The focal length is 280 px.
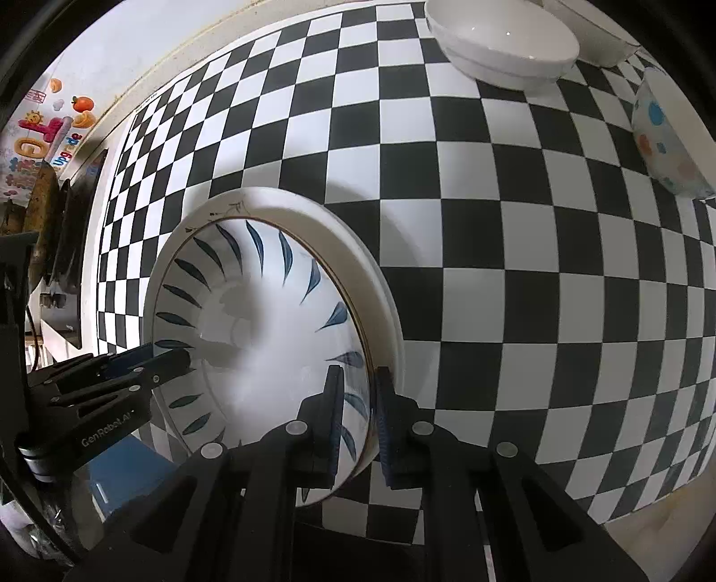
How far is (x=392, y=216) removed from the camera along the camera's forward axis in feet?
0.574

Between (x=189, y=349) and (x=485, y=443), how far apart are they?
0.214 meters

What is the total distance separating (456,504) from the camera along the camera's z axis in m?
0.045

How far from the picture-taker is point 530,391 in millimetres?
149

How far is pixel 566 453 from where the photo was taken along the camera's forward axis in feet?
0.448

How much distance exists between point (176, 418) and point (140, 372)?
0.181 feet

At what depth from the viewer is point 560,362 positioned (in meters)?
0.143

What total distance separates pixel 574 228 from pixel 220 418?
10.79 inches

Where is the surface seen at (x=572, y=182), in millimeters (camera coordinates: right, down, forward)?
(151, -83, 138)

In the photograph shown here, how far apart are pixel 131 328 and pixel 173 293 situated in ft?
0.657

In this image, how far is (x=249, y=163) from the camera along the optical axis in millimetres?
208

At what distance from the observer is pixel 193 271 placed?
15.5 cm

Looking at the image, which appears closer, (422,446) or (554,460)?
(422,446)

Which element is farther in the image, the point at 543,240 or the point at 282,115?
the point at 282,115

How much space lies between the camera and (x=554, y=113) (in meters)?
0.136

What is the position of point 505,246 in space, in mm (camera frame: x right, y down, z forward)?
(93, -34, 154)

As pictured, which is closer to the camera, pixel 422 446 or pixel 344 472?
pixel 422 446
